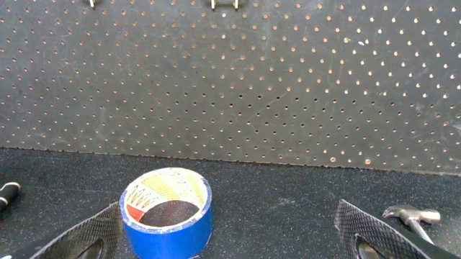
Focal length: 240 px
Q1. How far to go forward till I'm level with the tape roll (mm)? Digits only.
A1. 144

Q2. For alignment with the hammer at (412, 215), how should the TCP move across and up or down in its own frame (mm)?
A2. 207 right, then 137 down

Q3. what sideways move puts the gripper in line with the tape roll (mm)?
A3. 82 left

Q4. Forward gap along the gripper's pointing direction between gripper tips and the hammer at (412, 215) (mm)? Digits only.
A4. 121

